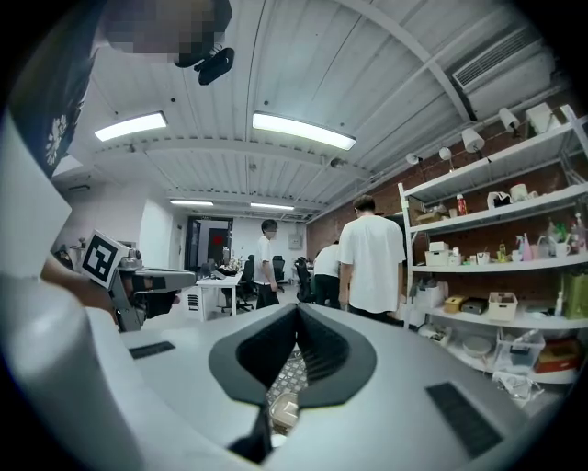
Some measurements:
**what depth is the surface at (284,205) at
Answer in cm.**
About 355.1 cm

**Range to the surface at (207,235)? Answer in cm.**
About 458.9 cm

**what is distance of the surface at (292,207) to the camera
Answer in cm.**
About 365.0 cm

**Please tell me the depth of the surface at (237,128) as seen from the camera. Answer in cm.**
About 153.7 cm

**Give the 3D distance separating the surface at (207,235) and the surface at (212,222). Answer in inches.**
About 21.7 in

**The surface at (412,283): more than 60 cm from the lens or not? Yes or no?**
Yes

